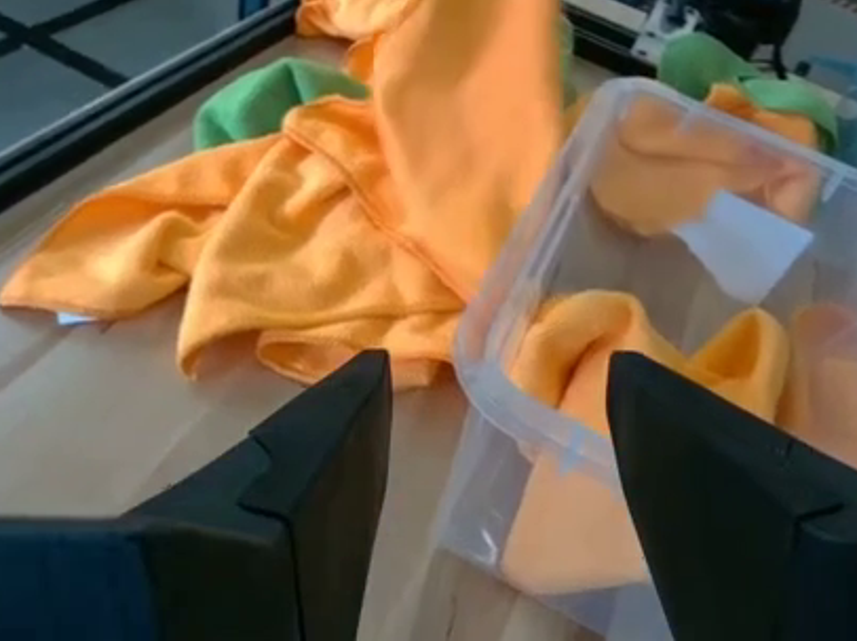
Splitting the image down the middle and listing items per half, on which half's list, left or right, does the green towel near [241, 112] not appear? Answer: right
To get the green towel near [241, 112] out of the picture by the longest sideways route, do I slide it left or right? Answer: right
